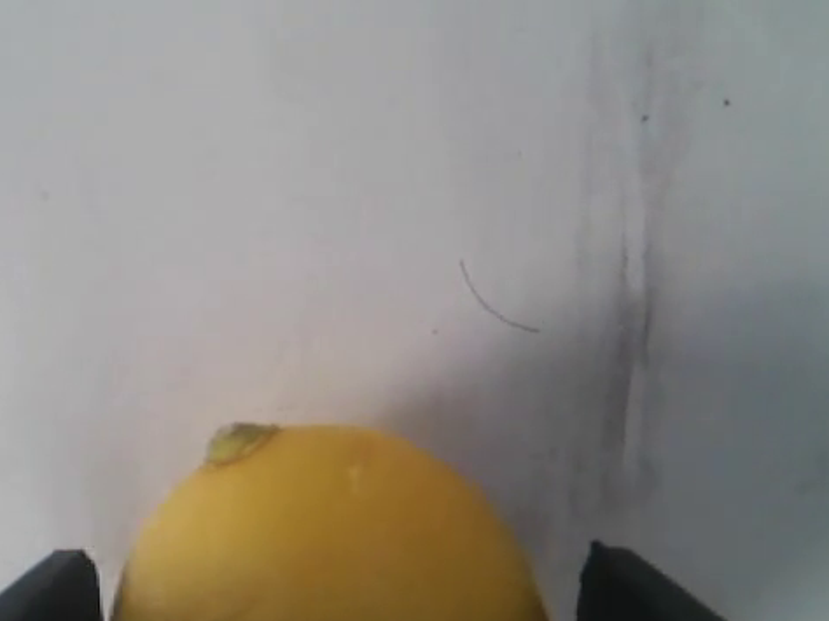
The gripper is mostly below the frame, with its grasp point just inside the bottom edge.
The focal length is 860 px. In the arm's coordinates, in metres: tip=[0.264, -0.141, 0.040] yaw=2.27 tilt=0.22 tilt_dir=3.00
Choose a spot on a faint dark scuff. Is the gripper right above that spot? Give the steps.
Faint dark scuff: pixel (632, 298)
Spot straight below the gripper: (341, 610)
Gap right in the image ~ 0.052 m
Gap up in the image ~ 0.040 m
Image right, in the arm's axes = (cos(yaw), sin(yaw)) = (cos(2.27), sin(2.27)) = (-0.644, 0.765)
Image up, in the arm's axes = (-sin(yaw), cos(yaw)) = (-0.765, -0.644)
Move = gap right * image right + gap up * image up = 0.052 * (-0.644, 0.765) + 0.040 * (-0.765, -0.644) = (-0.064, 0.014) m
Target = tip + move = (0.264, -0.141) + (-0.064, 0.014) = (0.200, -0.127) m
Distance to move = sqrt((-0.064)**2 + 0.014**2) = 0.066 m
Lined up (within 0.02 m)? 0.066 >= 0.02, so no
